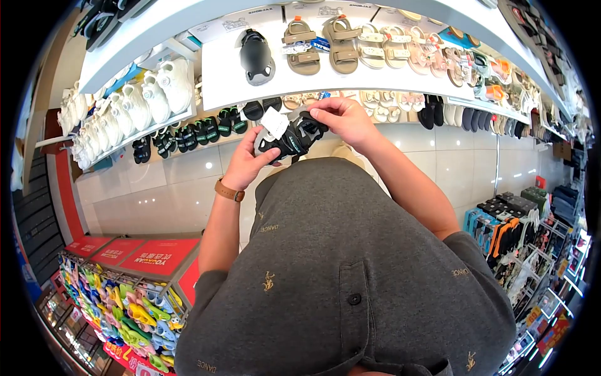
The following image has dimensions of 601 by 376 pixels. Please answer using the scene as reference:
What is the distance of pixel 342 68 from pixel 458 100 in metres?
0.71

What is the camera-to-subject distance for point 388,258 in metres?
0.18

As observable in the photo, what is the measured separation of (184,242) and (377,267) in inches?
65.19

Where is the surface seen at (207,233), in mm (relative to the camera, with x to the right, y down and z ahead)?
(-211, 89, 362)

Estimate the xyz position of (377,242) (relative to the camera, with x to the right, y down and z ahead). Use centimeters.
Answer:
(8.2, 5.9, 20.7)

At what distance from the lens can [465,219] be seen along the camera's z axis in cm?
171.8

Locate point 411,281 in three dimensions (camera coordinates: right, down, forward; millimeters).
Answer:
(103, 89, 156)

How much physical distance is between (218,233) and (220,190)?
0.291 ft

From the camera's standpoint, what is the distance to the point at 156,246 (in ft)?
4.11

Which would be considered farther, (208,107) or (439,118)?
(439,118)

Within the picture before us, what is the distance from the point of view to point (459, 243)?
22.5cm

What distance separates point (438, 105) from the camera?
3.092 feet

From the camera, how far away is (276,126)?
358 millimetres

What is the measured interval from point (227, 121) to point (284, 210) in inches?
37.44

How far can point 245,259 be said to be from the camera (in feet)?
0.75

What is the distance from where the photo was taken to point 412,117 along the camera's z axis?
1041 millimetres

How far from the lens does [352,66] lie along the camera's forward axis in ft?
1.42

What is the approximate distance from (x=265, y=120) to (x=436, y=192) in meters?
0.37

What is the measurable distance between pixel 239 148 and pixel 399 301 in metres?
0.38
